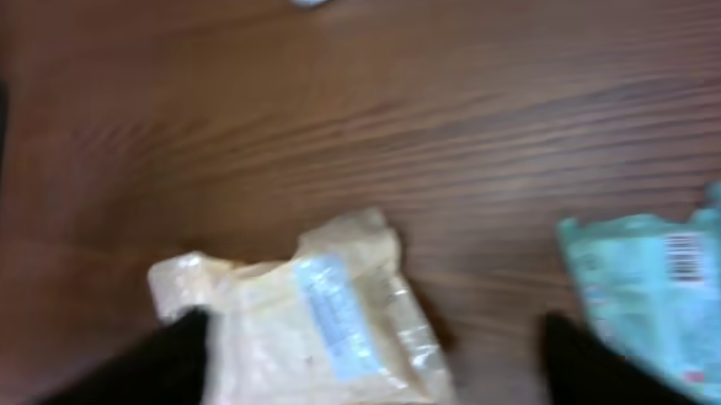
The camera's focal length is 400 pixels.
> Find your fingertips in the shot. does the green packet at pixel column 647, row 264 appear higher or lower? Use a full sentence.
The green packet at pixel column 647, row 264 is higher in the shot.
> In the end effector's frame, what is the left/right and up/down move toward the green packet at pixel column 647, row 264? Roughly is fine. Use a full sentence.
In the gripper's own frame, pointing the fingers straight at the green packet at pixel column 647, row 264 calls for a shift of 141 millimetres right and 58 millimetres down.
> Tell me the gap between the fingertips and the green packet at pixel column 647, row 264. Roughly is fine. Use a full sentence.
The distance separating the green packet at pixel column 647, row 264 from the fingertips is 185 millimetres.
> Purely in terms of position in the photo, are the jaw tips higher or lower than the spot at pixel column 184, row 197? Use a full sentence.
In the photo, the jaw tips appear lower than the spot at pixel column 184, row 197.
